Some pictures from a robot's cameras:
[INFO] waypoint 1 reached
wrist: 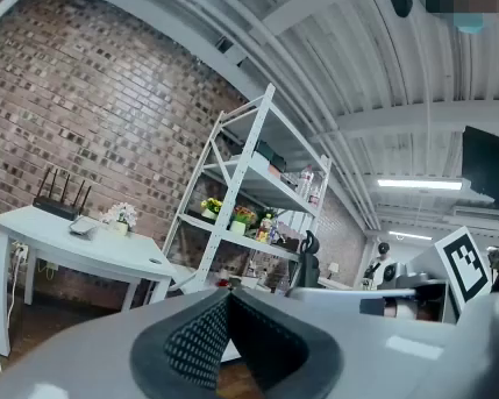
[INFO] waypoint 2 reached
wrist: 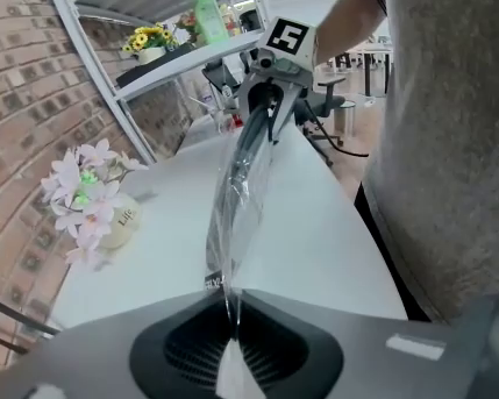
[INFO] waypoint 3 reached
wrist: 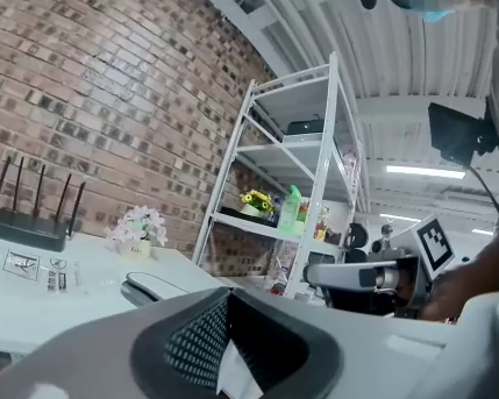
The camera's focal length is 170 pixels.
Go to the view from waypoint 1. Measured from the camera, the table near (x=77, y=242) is 50 cm away.
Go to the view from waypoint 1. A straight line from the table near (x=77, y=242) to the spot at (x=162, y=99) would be 118 cm long.
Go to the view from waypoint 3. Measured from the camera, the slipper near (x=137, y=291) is 34 cm away.
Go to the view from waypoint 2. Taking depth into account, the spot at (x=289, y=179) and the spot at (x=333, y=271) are 18 cm apart.
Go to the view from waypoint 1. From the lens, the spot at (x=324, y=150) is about 262 cm away.
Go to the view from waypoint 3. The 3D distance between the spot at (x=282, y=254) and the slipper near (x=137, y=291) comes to 160 cm.
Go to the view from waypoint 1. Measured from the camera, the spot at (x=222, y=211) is 88 cm away.
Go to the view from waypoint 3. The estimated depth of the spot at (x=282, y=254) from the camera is 178 cm.
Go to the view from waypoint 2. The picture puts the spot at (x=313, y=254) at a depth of 21 cm.
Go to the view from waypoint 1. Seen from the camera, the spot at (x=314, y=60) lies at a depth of 162 cm.
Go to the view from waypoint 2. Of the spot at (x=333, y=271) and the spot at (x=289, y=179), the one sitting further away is the spot at (x=289, y=179).
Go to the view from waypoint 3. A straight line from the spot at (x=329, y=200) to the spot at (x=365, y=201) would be 426 cm long.
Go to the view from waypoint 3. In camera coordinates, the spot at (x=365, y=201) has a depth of 473 cm.
